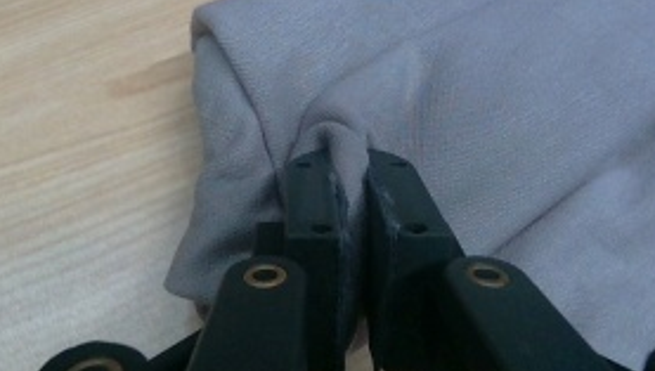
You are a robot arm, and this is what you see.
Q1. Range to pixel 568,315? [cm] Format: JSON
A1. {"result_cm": 9.7}

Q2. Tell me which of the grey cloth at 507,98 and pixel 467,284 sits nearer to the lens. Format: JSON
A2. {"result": "pixel 467,284"}

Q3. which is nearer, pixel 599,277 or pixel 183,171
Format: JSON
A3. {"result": "pixel 599,277"}

